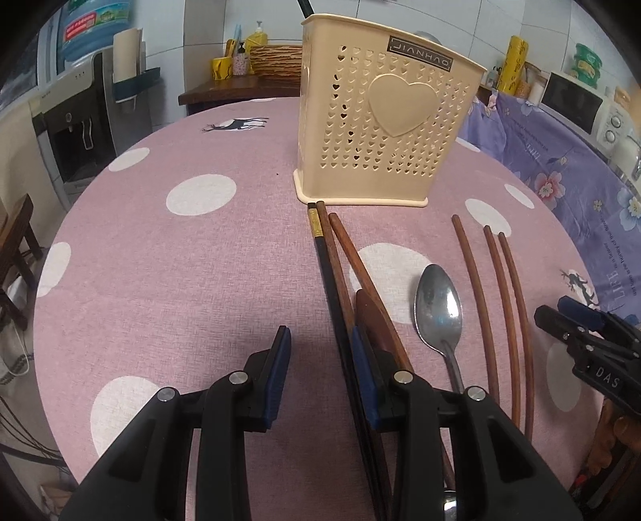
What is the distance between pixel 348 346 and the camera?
0.13 metres

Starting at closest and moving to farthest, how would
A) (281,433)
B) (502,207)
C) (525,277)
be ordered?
1. (281,433)
2. (525,277)
3. (502,207)

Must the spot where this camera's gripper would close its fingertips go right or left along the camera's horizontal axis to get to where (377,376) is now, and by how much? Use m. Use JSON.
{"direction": "right", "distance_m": 0.019}

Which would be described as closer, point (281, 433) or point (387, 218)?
point (281, 433)

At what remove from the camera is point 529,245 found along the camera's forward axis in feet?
0.74

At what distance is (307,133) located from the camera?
16.1cm

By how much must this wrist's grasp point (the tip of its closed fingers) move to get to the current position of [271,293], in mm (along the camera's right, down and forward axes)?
(-30, -20, 17)

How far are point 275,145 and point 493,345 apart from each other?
31.2 centimetres

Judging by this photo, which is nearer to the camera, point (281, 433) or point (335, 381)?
point (281, 433)

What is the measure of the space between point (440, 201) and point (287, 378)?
0.773 ft

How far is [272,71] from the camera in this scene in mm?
585

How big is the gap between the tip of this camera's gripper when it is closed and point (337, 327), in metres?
0.01

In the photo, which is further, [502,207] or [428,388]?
[502,207]

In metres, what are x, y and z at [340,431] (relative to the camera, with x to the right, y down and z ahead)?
(0.009, 0.080, 0.101)

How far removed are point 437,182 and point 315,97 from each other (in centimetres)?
20.5

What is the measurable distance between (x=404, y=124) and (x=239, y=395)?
0.636 feet

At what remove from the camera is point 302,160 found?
0.19 m

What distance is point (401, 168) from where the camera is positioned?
0.622 ft

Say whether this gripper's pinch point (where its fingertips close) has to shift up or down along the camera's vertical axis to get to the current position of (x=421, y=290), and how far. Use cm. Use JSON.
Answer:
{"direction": "up", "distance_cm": 2.1}

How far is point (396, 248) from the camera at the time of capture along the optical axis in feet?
0.61

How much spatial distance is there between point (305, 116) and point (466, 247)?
0.17 metres

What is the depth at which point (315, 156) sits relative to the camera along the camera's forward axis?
172 mm

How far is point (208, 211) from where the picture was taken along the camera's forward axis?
0.19 metres

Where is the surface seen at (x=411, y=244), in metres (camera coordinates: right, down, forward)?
(0.073, -0.020, 0.190)

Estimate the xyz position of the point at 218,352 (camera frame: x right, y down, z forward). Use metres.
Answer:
(-0.055, 0.045, 0.120)

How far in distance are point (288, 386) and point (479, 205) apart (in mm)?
295

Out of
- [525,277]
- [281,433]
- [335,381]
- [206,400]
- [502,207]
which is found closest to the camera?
[206,400]
